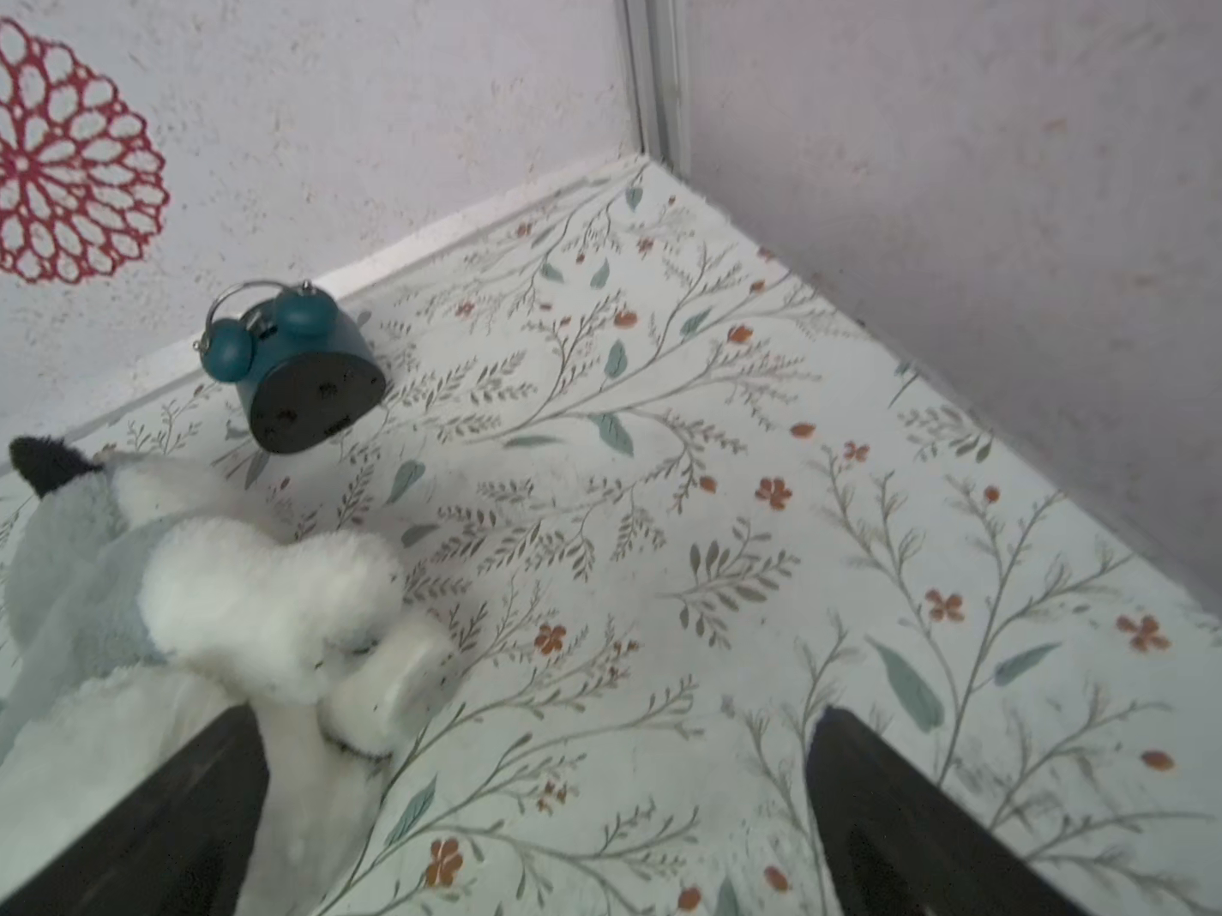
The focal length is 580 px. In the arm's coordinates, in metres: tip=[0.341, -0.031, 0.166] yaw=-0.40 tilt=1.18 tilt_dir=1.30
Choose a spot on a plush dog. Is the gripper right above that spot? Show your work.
Plush dog: pixel (221, 609)
Going straight down, the gripper lands at: (668, 849)
Error right in the picture ~ -0.124 m
Error up in the picture ~ 0.053 m
Picture right, in the arm's axes = (cos(yaw), sin(yaw)) = (cos(-0.40), sin(-0.40)) = (0.921, -0.389)
Picture up, in the arm's axes = (-sin(yaw), cos(yaw)) = (0.389, 0.921)
Move = error right * picture right + error up * picture up = -0.124 * (0.921, -0.389) + 0.053 * (0.389, 0.921) = (-0.094, 0.097) m
Goal = tip + move = (0.341, -0.031) + (-0.094, 0.097) = (0.247, 0.066) m
Distance to move = sqrt((-0.094)**2 + 0.097**2) = 0.135 m
Lined up (within 0.02 m)? 0.135 >= 0.02, so no
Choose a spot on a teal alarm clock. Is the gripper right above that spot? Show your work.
Teal alarm clock: pixel (303, 369)
Going straight down, the gripper lands at: (668, 849)
Error right in the picture ~ -0.175 m
Error up in the picture ~ 0.214 m
Picture right, in the arm's axes = (cos(yaw), sin(yaw)) = (cos(-0.40), sin(-0.40)) = (0.921, -0.389)
Picture up, in the arm's axes = (-sin(yaw), cos(yaw)) = (0.389, 0.921)
Move = error right * picture right + error up * picture up = -0.175 * (0.921, -0.389) + 0.214 * (0.389, 0.921) = (-0.078, 0.265) m
Goal = tip + move = (0.341, -0.031) + (-0.078, 0.265) = (0.263, 0.234) m
Distance to move = sqrt((-0.078)**2 + 0.265**2) = 0.276 m
Lined up (within 0.02 m)? 0.276 >= 0.02, so no
